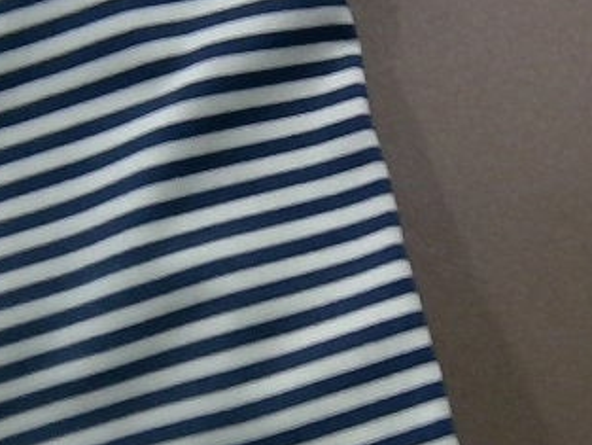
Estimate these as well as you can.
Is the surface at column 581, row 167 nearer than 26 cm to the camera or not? yes
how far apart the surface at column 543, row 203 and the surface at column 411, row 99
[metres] about 0.032 m
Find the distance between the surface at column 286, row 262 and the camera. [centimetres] about 15.9 cm
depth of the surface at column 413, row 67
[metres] about 0.165 m
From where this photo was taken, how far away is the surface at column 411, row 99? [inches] about 6.5 in
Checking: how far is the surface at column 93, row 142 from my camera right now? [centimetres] about 16.9 cm
